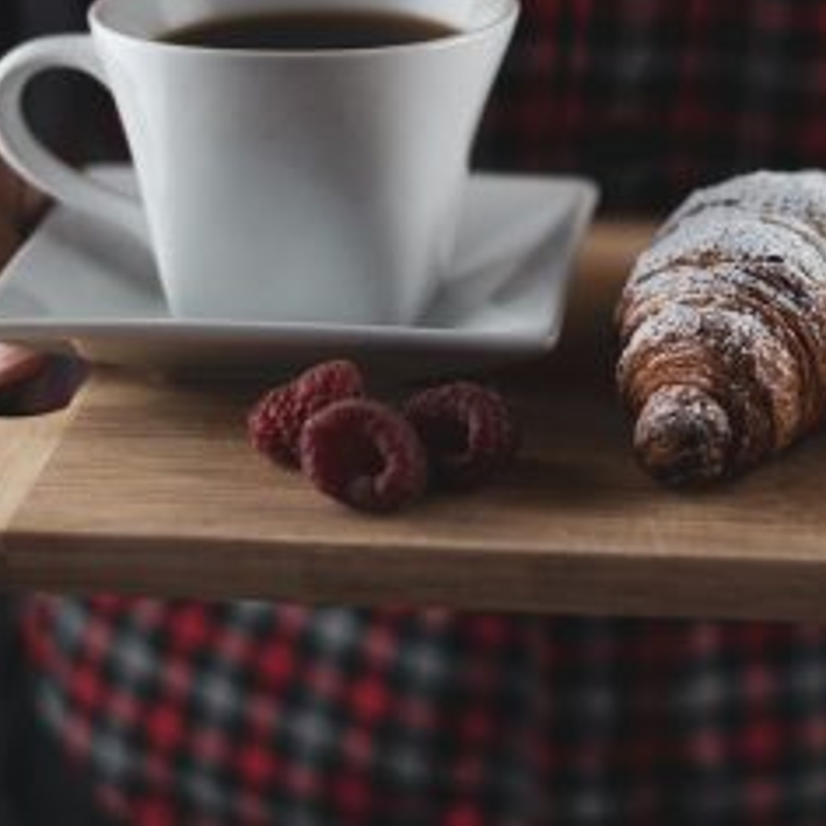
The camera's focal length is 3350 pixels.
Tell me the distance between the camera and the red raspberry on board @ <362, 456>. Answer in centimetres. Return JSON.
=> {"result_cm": 65.8}
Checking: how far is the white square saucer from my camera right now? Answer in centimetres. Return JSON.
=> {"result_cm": 72.4}
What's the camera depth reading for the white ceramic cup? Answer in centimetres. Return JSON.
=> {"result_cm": 69.8}
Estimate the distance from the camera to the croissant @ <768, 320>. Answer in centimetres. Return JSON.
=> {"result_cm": 67.9}
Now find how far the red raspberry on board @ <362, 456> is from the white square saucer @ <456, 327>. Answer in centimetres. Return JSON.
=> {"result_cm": 7.2}
